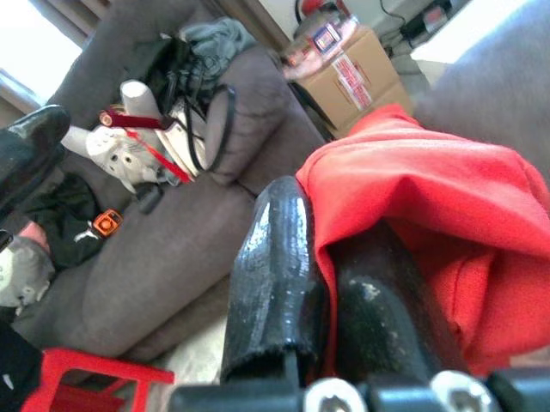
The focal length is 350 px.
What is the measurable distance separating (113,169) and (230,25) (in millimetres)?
605

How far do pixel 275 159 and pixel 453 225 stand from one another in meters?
0.797

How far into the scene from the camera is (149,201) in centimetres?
108.9

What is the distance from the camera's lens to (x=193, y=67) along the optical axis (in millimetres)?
1032

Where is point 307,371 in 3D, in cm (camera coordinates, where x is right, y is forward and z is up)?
(0.7, 7.1, -3.4)

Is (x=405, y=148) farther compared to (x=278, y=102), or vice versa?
(x=278, y=102)

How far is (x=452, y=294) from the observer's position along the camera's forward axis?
67 mm

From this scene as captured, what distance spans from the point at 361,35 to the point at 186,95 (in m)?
0.512

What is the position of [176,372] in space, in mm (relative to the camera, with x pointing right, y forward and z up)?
(-368, 1308, -639)

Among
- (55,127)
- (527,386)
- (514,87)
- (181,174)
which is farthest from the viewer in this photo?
(181,174)

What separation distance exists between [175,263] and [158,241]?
0.083 meters

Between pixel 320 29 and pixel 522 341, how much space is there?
39.32 inches

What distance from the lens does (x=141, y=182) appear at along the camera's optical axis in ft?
3.808

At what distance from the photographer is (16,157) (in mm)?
199

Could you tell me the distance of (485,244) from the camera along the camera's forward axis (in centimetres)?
6.6

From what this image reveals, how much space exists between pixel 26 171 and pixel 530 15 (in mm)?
401

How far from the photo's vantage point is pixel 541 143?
25.2cm

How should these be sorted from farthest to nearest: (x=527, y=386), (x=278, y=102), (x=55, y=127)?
(x=278, y=102) > (x=55, y=127) > (x=527, y=386)

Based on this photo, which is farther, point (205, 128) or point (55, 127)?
point (205, 128)

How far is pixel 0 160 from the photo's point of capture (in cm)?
19.5

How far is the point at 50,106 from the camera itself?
0.217 meters

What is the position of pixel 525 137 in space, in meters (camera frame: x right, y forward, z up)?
(0.190, 0.260, 0.050)

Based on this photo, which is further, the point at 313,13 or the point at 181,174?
the point at 313,13
